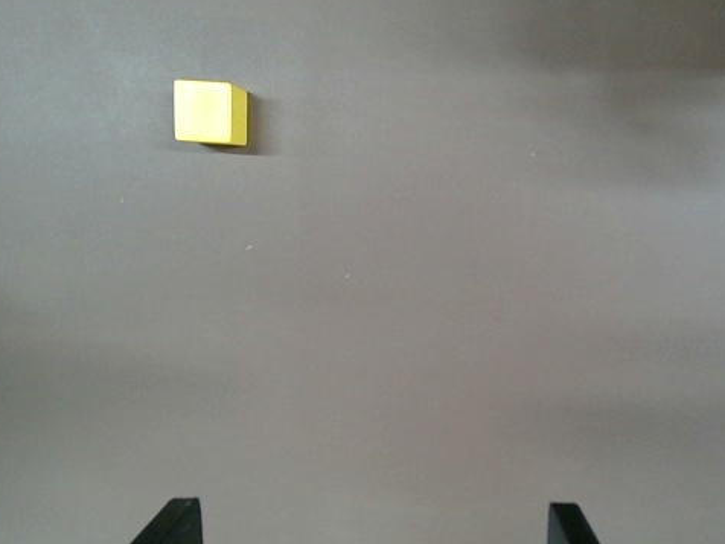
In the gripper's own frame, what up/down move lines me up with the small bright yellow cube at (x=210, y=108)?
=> Up: 7.3 in
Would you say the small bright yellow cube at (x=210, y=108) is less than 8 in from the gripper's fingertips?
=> No
